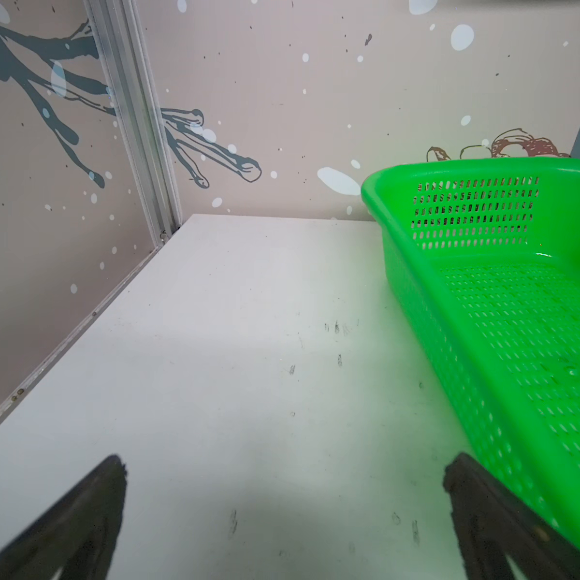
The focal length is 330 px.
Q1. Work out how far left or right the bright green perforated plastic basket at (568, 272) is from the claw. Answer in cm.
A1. Right 30.8 centimetres.

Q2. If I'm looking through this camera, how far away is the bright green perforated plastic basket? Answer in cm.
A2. 34.9 centimetres.

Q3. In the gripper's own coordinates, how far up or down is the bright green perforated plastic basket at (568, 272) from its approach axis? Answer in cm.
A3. Down 6.0 centimetres.

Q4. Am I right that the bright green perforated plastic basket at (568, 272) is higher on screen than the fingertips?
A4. Yes.

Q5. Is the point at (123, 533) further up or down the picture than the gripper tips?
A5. Down.

